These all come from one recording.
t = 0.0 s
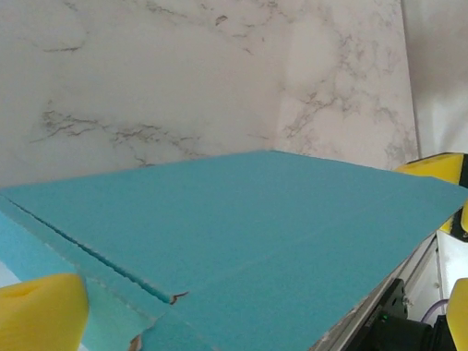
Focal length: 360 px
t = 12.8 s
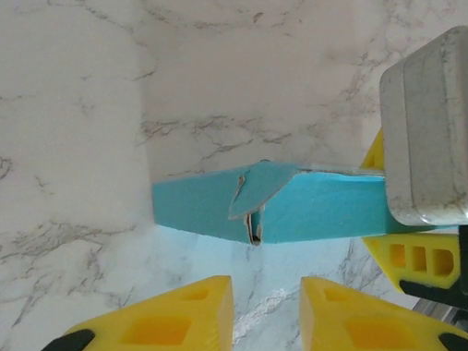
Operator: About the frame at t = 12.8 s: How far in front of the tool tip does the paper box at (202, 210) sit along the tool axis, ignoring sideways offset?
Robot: 0.075 meters.
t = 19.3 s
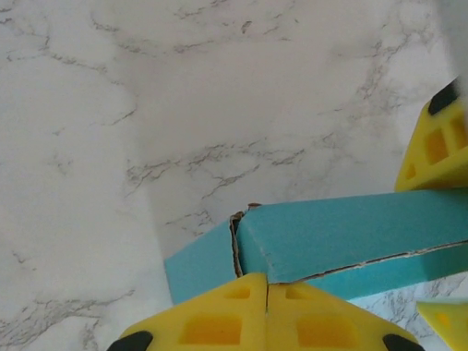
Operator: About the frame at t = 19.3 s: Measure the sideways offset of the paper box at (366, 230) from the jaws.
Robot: 0.027 meters to the right.
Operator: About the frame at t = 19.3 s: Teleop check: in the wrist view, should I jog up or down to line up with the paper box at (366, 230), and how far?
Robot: 0.012 meters up.
